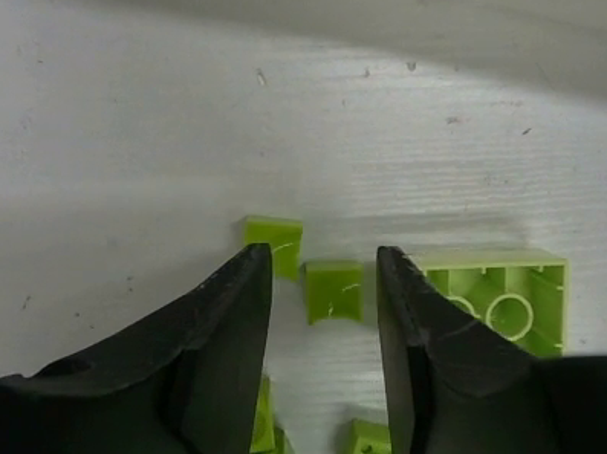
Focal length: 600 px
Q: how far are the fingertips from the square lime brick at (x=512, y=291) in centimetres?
5.4 cm
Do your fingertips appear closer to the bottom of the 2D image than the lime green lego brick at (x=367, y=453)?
no
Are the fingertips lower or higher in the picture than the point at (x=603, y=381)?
higher
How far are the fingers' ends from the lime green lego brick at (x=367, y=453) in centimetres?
6.4 cm
